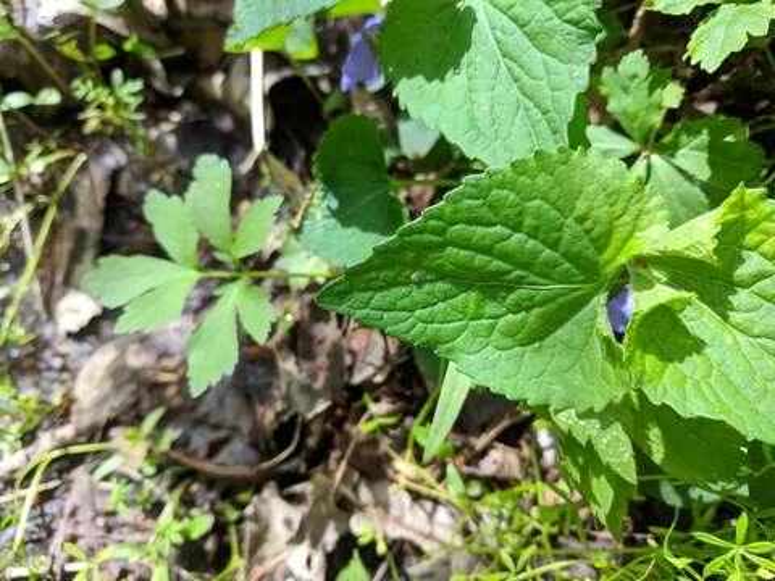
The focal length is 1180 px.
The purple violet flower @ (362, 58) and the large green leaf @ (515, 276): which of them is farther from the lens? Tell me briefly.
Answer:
The purple violet flower is the farther one.
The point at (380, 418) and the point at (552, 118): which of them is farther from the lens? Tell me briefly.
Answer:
The point at (380, 418) is the farther one.
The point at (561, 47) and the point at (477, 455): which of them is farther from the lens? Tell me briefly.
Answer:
The point at (477, 455) is the farther one.
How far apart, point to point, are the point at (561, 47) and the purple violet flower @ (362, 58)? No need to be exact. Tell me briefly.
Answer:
approx 72 millimetres
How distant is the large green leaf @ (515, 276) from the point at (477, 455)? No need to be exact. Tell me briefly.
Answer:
Straight line: 82 millimetres.
